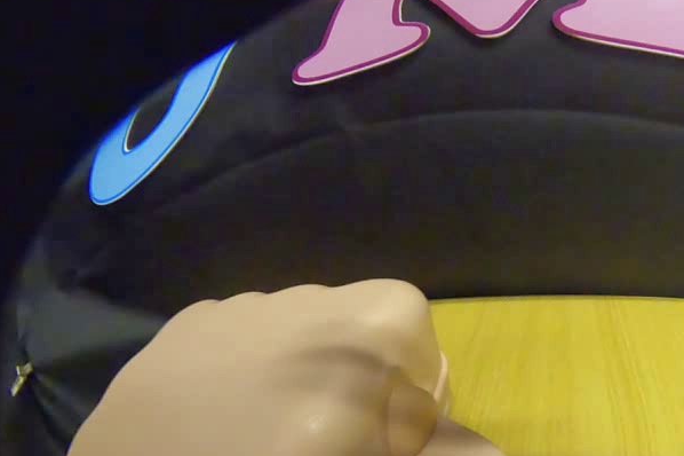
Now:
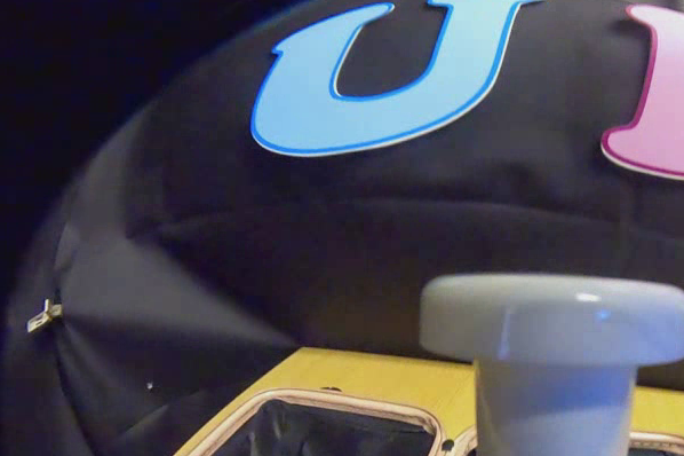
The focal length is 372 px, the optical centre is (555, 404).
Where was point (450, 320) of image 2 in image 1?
moved
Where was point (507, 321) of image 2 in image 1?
moved
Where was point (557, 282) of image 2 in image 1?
moved
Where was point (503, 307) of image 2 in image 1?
moved
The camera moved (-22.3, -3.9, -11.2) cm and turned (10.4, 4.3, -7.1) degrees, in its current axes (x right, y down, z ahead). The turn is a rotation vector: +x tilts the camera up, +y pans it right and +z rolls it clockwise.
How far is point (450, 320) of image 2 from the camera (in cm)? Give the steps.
Match in image 1: it moved, so can't triangulate
Depth by eye ≈ 5.2 cm
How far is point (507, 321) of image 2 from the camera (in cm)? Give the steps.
Match in image 1: it moved, so can't triangulate
Depth by eye ≈ 4.8 cm
